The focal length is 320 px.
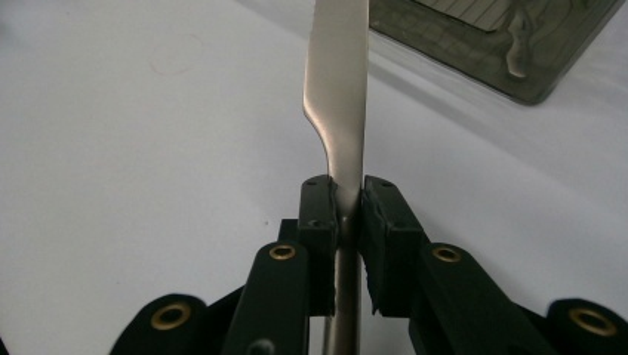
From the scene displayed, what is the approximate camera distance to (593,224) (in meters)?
0.140

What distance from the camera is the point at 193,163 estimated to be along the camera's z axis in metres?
0.183

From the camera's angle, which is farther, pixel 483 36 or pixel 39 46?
pixel 39 46

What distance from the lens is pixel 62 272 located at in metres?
0.164

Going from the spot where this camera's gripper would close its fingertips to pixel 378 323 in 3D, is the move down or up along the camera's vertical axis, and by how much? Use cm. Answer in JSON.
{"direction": "down", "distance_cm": 5.1}

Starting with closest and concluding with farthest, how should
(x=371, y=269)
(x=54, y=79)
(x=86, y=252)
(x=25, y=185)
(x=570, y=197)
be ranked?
(x=371, y=269) < (x=570, y=197) < (x=86, y=252) < (x=25, y=185) < (x=54, y=79)

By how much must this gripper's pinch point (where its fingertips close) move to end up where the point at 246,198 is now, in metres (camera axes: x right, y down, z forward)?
(-0.044, 0.003, 0.056)

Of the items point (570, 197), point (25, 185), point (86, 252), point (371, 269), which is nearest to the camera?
point (371, 269)

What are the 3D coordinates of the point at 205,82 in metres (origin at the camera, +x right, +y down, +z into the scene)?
(-0.070, -0.063, 0.209)

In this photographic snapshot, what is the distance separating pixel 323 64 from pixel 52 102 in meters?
0.219

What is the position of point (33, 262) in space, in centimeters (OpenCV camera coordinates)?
(-14.8, 4.5, 16.9)

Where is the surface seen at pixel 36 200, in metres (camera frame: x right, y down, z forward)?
(-0.161, 0.013, 0.186)

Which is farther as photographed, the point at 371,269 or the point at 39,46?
the point at 39,46

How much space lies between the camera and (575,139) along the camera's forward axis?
6.25 inches

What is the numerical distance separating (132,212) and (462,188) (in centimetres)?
17.2

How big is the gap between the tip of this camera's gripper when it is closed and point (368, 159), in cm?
6.3

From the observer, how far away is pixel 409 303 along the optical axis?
78mm

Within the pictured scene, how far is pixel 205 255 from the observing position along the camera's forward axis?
0.519ft

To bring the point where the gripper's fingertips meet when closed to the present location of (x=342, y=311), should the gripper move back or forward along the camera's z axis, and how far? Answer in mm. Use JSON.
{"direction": "back", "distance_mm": 22}

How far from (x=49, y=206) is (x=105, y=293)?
0.226 ft

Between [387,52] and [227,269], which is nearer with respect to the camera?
[227,269]

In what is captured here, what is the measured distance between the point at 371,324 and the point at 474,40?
0.148 metres

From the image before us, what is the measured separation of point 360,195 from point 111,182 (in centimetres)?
15.8

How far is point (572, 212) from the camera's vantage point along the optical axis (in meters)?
0.144

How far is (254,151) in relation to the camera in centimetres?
18.0

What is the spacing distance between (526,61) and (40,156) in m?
0.281

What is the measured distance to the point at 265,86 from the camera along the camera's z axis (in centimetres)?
20.0
